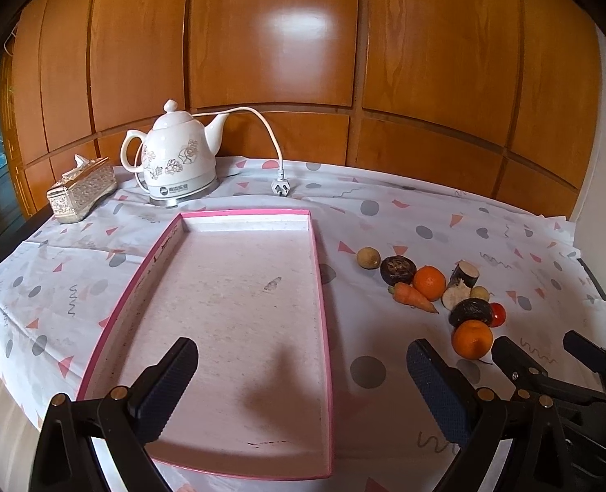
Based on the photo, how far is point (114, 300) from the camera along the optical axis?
0.23 meters

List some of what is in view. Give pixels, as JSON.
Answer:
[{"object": "pink tray", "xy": [318, 306]}]

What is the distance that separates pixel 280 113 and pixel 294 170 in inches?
5.23

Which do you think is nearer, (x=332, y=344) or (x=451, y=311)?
(x=332, y=344)

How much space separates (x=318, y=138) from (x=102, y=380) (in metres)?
0.54

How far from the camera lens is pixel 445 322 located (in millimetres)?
225

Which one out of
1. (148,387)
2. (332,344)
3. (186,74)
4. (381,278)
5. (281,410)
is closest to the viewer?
(148,387)

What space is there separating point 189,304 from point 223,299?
0.115 feet

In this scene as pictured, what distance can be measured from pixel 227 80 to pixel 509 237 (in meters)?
0.67

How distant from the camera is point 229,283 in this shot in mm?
253

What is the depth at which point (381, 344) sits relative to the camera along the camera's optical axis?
202 mm

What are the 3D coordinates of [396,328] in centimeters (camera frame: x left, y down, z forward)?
(-9.0, 7.7, 21.8)

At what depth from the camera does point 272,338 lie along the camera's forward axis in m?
0.20

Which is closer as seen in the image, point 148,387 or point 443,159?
point 148,387

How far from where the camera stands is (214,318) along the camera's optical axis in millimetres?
214

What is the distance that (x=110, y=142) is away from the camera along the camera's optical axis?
1.769 ft

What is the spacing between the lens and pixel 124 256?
28.8 centimetres

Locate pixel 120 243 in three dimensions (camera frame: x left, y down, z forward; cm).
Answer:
(28.4, -1.0, 31.6)
